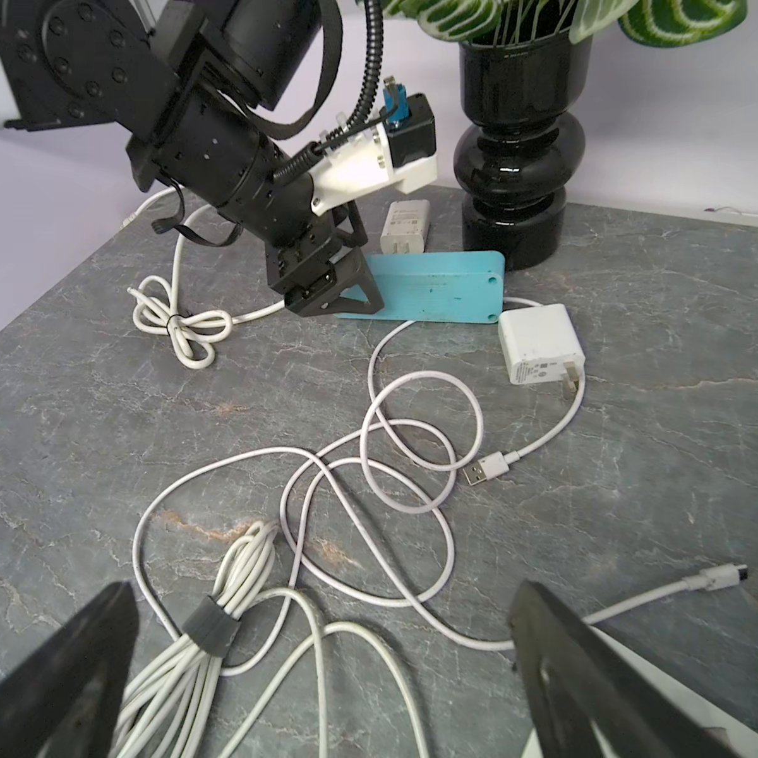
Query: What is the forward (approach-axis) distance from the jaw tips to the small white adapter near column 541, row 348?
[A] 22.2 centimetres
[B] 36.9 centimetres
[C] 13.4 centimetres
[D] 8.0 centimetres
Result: A
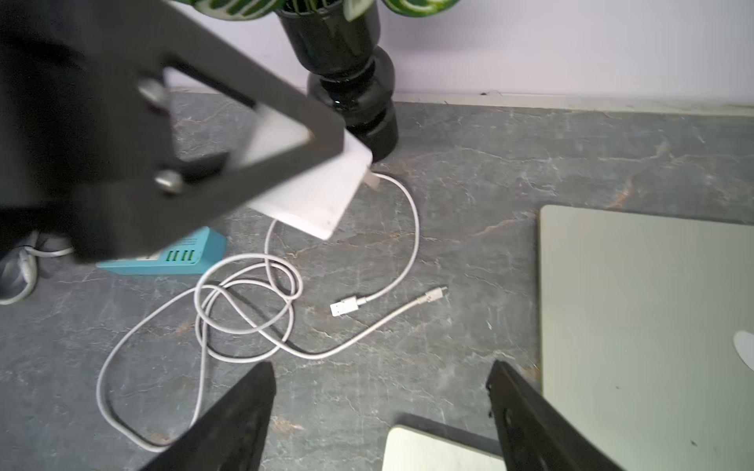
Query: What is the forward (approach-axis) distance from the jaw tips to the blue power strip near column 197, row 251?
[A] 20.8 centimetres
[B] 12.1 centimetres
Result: A
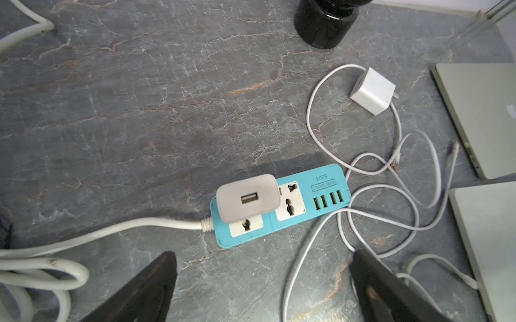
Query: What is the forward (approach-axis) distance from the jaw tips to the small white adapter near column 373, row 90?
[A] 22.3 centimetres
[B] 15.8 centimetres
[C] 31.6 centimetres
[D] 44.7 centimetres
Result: A
